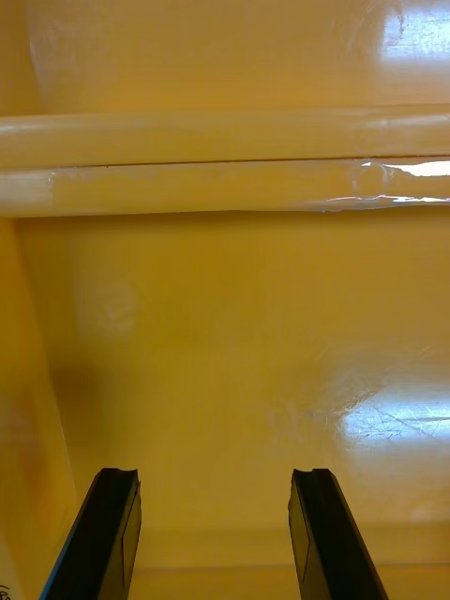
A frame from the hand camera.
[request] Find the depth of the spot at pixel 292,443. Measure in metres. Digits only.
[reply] 0.24
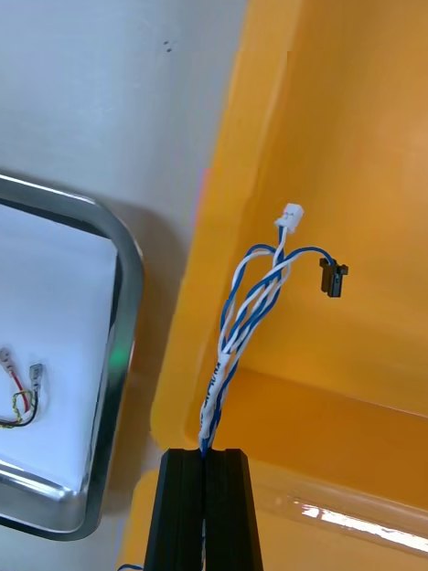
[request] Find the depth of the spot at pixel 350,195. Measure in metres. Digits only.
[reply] 0.18
